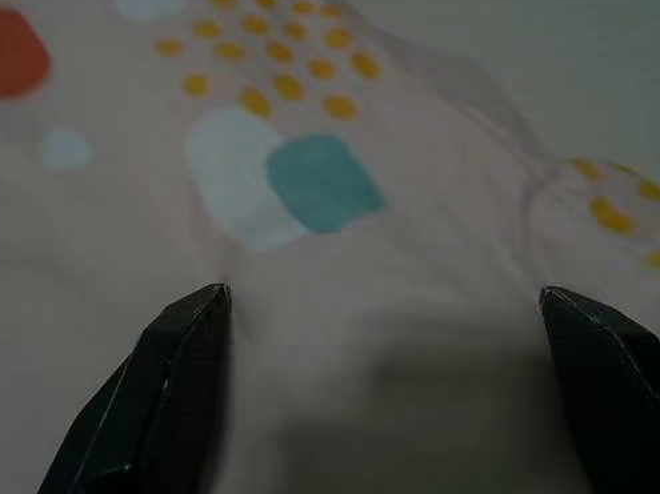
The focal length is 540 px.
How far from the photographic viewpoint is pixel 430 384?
0.10 meters

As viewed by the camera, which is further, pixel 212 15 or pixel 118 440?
pixel 212 15

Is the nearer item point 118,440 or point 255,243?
point 118,440

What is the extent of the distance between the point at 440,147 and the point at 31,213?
0.09 m

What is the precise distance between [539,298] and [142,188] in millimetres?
86

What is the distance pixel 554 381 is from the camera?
0.10 m

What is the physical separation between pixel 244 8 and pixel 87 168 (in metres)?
0.06

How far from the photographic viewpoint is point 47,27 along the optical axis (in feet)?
0.41

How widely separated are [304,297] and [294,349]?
0.01 m

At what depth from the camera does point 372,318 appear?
10.8 centimetres

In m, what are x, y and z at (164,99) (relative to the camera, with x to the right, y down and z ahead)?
(-0.038, -0.034, 0.124)

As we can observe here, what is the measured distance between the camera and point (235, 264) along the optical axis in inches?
4.44

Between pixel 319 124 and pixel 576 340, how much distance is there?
70 mm

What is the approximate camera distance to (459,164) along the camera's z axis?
124 mm

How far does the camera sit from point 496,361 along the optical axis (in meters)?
0.11

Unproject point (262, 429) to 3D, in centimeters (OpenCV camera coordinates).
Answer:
(-1.2, 3.3, 10.0)

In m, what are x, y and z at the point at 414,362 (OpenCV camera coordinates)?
(0.016, 0.023, 0.106)

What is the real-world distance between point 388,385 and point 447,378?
0.038 feet

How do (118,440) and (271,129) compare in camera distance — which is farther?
(271,129)

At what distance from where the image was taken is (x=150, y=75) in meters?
0.12

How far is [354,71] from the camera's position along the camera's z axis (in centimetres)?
13.4
